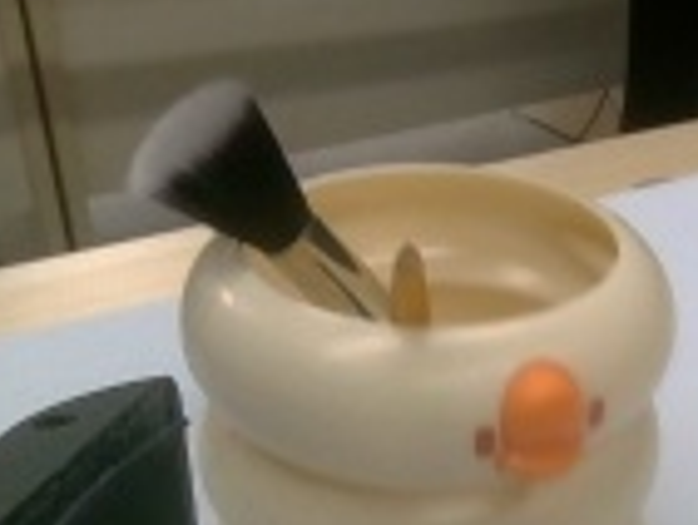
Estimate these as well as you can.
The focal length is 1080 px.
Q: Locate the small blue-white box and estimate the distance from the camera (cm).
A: Small blue-white box not visible.
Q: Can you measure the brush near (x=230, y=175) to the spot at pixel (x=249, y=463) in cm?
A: 5.6
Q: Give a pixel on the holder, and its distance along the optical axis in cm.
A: (x=423, y=472), 19.3 cm
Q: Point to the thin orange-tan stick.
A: (x=408, y=284)
